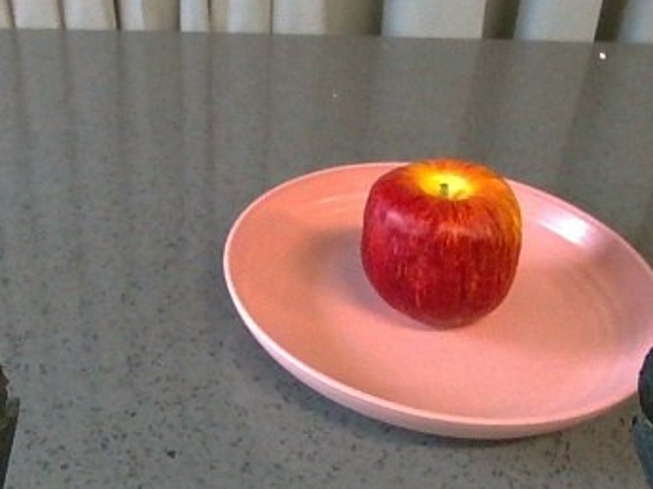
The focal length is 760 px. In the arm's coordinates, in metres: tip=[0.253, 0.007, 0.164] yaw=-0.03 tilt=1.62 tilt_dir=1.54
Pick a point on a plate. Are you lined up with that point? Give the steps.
Plate: at (300, 289)
Where the gripper would land if lowered vertically: below the picture
Error right in the picture ~ 0.025 m
Error up in the picture ~ 0.220 m
Picture right, in the arm's axes = (cos(yaw), sin(yaw)) = (cos(-0.03), sin(-0.03)) = (1.000, -0.030)
Picture up, in the arm's axes = (-sin(yaw), cos(yaw)) = (0.030, 1.000)
Move = error right * picture right + error up * picture up = 0.025 * (1.000, -0.030) + 0.220 * (0.030, 1.000) = (0.032, 0.219) m
Goal = tip + move = (0.253, 0.007) + (0.032, 0.219) = (0.285, 0.226) m
Distance to move = sqrt(0.032**2 + 0.219**2) = 0.221 m
Lined up (within 0.02 m)? 0.221 >= 0.02, so no
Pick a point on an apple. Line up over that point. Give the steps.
Apple: at (441, 243)
Where the gripper would land if lowered vertically: below the picture
Error right in the picture ~ 0.076 m
Error up in the picture ~ 0.178 m
Picture right, in the arm's axes = (cos(yaw), sin(yaw)) = (cos(-0.03), sin(-0.03)) = (1.000, -0.030)
Picture up, in the arm's axes = (-sin(yaw), cos(yaw)) = (0.030, 1.000)
Move = error right * picture right + error up * picture up = 0.076 * (1.000, -0.030) + 0.178 * (0.030, 1.000) = (0.081, 0.176) m
Goal = tip + move = (0.253, 0.007) + (0.081, 0.176) = (0.334, 0.183) m
Distance to move = sqrt(0.081**2 + 0.176**2) = 0.194 m
Lined up already (within 0.02 m)? 0.194 >= 0.02, so no
